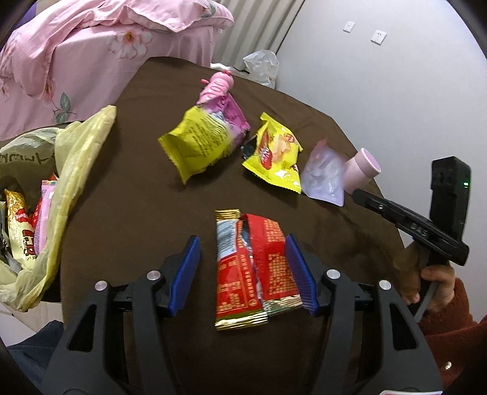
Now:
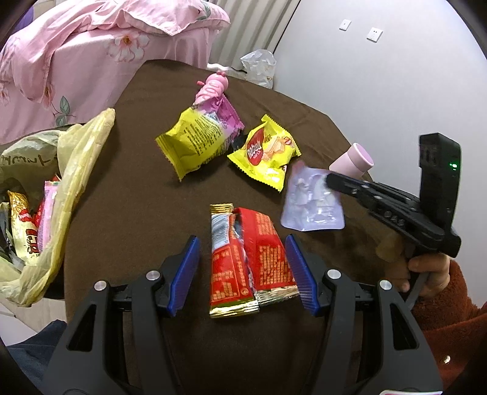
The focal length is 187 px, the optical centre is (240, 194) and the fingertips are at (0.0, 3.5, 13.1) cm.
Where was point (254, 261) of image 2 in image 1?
[262, 270]
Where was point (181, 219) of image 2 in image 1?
[185, 224]
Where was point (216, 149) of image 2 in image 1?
[222, 151]
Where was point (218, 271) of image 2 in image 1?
[225, 282]
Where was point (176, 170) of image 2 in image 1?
[180, 172]
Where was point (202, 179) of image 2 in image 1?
[207, 182]
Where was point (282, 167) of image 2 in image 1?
[292, 167]
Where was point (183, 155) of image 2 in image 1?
[188, 156]
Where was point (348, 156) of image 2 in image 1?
[356, 161]
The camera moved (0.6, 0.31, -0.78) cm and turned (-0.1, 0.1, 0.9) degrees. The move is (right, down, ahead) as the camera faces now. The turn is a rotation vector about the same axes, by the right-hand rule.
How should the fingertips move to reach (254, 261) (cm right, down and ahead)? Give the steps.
Match in image 1: (262, 270)
Lens distortion: small
With the camera's turn undone = (262, 270) rotated by (0.1, -0.1, -0.9) degrees = (263, 269)
Disparity in x = 263 - 254 = 9 px, too small to triangulate
Estimated depth ~ 12.1 cm
Right of the camera ~ 0.9 cm
Down from the camera ~ 4.6 cm
From the fingertips = (right, down, depth) - fingertips = (0.9, 4.6, 12.1) - (0.0, 3.5, 13.1) = (0.9, 1.1, -1.0) cm
Between the fingers? yes
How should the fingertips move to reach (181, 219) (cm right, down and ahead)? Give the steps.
Match in image 1: (185, 224)
Lens distortion: small
With the camera's turn undone = (185, 224) rotated by (0.1, -0.1, -0.9) degrees = (185, 225)
Disparity in y = 225 - 219 = 6 px, too small to triangulate
Estimated depth ~ 14.4 cm
Right of the camera ~ -4.8 cm
Down from the camera ~ 2.1 cm
From the fingertips = (right, down, depth) - fingertips = (-4.8, 2.1, 14.4) - (0.0, 3.5, 13.1) = (-4.8, -1.4, 1.3) cm
Between the fingers? no
